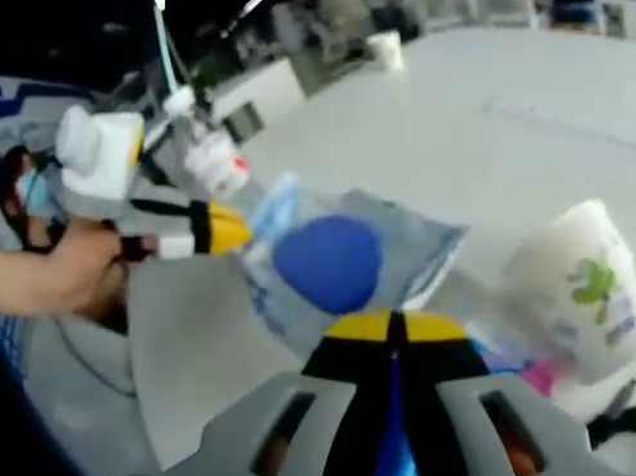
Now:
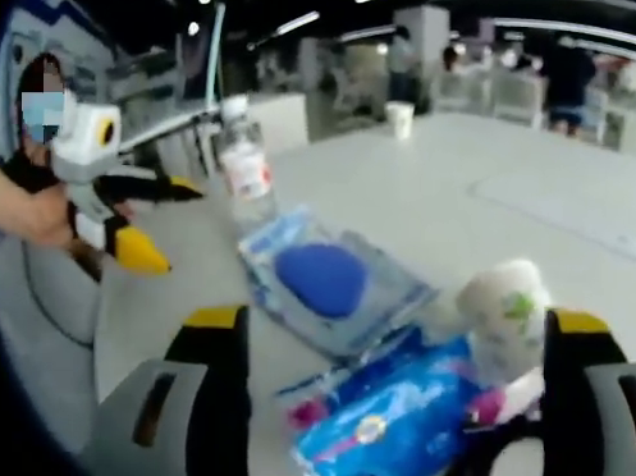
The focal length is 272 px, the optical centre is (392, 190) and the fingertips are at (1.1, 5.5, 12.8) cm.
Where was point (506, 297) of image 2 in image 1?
[573, 270]
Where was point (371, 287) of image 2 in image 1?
[387, 254]
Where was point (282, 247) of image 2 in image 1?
[277, 235]
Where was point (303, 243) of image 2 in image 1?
[302, 223]
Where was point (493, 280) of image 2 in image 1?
[550, 245]
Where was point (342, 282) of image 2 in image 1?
[351, 258]
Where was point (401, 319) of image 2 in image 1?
[424, 282]
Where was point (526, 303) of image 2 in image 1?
[603, 276]
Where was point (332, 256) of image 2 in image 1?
[336, 229]
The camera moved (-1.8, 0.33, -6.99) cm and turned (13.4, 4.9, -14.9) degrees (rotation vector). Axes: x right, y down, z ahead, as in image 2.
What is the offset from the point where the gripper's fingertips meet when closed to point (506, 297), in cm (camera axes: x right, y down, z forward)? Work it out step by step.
In image 1: (573, 270)
Lens distortion: significant, but it mostly cancels in the depth
Without the rotation = (573, 270) rotated by (-13.4, -4.9, 14.9) degrees = (524, 385)
Shift in y = 385 − 297 = 88 px
Pixels from centre = 385 − 190 = 195 px
Depth = (focal length × move down − pixels from centre × move ahead) / shift = (272 × 0.33 − 195 × (-6.99)) / 88 = (89.76 − (-1363.05)) / 88 = 1452.81 / 88 = 16.5 cm
Right of the camera ≈ 7.8 cm
Down from the camera ≈ 7.3 cm
From the fingertips = (right, down, depth) − fingertips = (7.8, 7.3, 16.5) − (1.1, 5.5, 12.8) = (6.7, 1.8, 3.7) cm
If I closed now, would that point be between the fingertips? no
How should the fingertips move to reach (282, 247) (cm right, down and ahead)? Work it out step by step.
In image 1: (277, 235)
Lens distortion: small
Without the rotation = (277, 235) rotated by (-13.4, -4.9, 14.9) degrees = (224, 268)
Shift in x = 224 − 282 = -58 px
Pixels from centre = 224 − 392 = -168 px
Depth = (focal length × move right − pixels from centre × move ahead) / shift = (272 × (-1.8) − (-168) × (-6.99)) / (-58) = (-489.6 − 1174.32) / (-58) = -1663.92 / (-58) = 28.7 cm
Right of the camera ≈ -12.6 cm
Down from the camera ≈ 6.5 cm
From the fingertips = (right, down, depth) − fingertips = (-12.6, 6.5, 28.7) − (1.1, 5.5, 12.8) = (-13.7, 1.0, 15.9) cm
If I closed now, would that point be between the fingertips? no
